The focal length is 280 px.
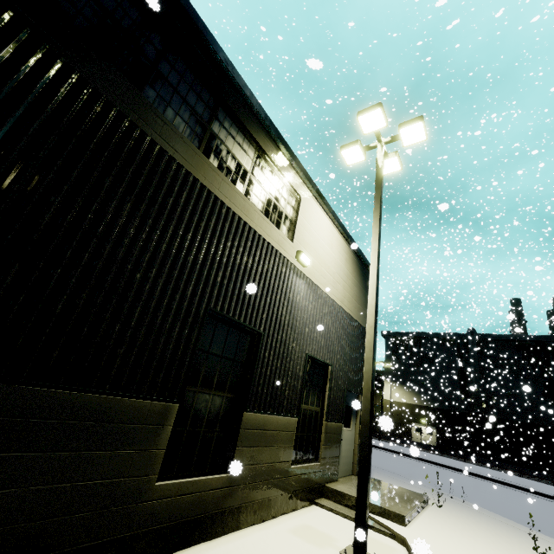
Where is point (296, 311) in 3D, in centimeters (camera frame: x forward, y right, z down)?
(699, 49, 86)

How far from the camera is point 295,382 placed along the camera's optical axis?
6680mm

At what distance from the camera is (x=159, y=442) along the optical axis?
3.83m

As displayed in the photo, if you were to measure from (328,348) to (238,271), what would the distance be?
429 centimetres

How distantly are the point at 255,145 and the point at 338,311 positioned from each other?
5566mm

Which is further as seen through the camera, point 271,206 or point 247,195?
point 271,206

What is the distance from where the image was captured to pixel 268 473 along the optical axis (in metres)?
5.61

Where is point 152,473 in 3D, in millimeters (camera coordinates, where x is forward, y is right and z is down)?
(3713, -1665, 2628)

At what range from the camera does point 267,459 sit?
5621 mm

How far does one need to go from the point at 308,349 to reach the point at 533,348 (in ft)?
146

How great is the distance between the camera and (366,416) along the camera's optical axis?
5.49 meters

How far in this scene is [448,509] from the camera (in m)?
8.25

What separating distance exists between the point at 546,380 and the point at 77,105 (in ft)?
164

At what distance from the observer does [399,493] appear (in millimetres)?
8000

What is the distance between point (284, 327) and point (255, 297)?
123cm

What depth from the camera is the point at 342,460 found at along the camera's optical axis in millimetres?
8672

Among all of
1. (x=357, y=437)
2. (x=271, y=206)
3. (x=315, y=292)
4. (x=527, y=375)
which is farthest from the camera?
(x=527, y=375)

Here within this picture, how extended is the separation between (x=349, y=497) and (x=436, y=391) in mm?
41188

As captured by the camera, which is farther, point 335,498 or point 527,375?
point 527,375

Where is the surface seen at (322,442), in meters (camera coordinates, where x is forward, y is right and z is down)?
(7.49, 1.23, 4.48)

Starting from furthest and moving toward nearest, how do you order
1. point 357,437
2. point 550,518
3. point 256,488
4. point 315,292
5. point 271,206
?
point 550,518
point 357,437
point 315,292
point 271,206
point 256,488

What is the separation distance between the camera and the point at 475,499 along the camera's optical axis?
38.5 ft
